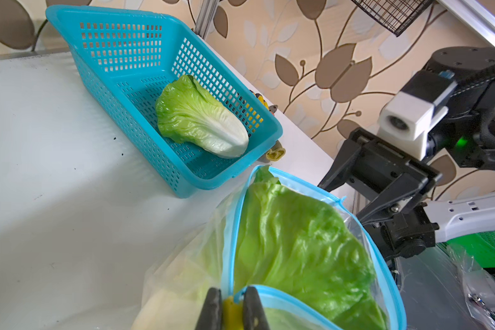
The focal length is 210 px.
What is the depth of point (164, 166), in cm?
32.2
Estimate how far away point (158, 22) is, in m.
0.438
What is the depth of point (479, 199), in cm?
39.3
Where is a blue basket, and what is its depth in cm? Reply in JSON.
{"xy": [133, 49], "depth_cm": 43.3}
